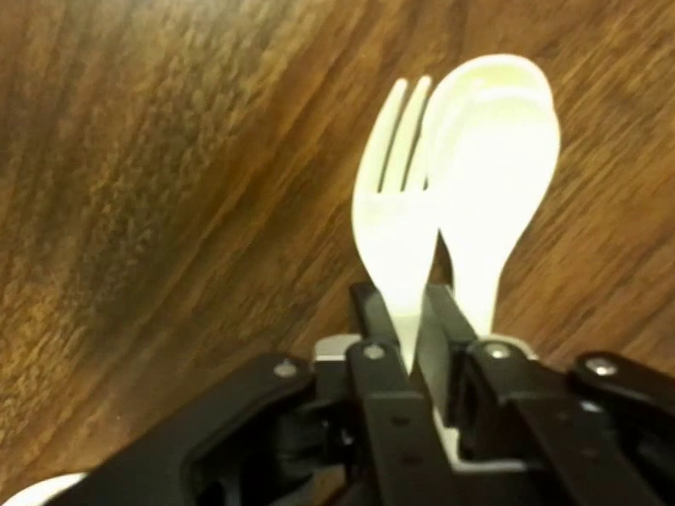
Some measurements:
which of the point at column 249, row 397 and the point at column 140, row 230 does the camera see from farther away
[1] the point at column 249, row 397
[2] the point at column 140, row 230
[2] the point at column 140, row 230

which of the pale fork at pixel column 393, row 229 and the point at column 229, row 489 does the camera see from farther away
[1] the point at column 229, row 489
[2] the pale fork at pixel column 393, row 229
[2] the pale fork at pixel column 393, row 229

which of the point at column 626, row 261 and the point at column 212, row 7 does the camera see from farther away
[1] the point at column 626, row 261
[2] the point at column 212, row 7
[1] the point at column 626, row 261

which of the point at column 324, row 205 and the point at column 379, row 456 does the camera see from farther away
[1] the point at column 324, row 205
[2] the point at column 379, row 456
[1] the point at column 324, row 205

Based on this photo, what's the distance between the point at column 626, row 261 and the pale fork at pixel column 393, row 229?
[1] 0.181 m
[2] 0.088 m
[2] 0.088 m

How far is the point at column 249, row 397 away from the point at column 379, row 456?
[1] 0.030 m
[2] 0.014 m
[1] 0.030 m

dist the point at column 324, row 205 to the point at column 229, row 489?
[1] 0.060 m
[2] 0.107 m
[2] 0.107 m

